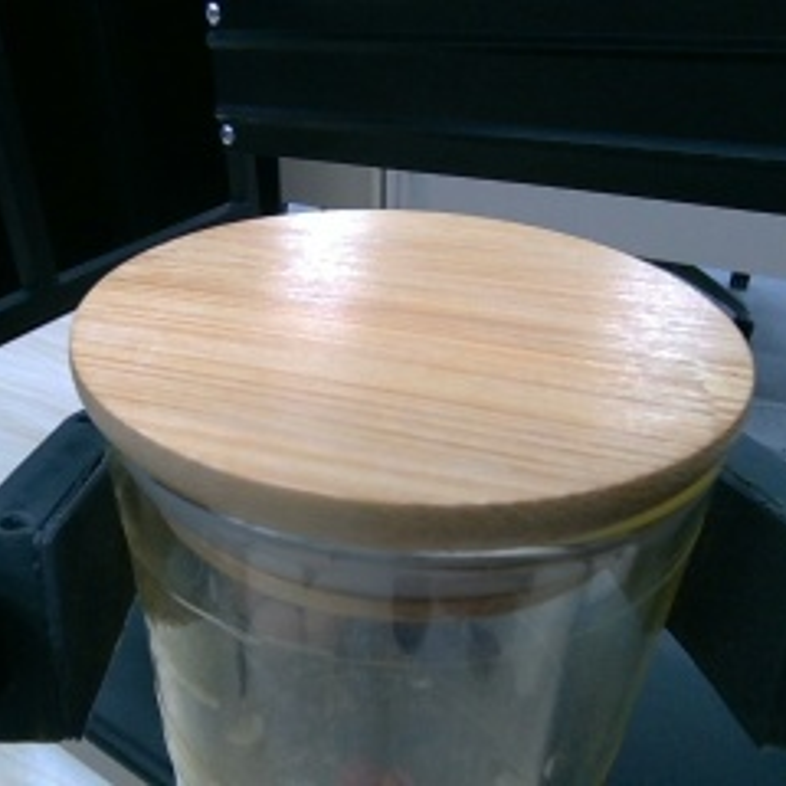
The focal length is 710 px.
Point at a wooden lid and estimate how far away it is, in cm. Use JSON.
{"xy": [391, 378], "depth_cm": 6.5}
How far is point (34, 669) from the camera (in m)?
0.072
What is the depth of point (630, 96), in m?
0.235
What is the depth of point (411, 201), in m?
1.732
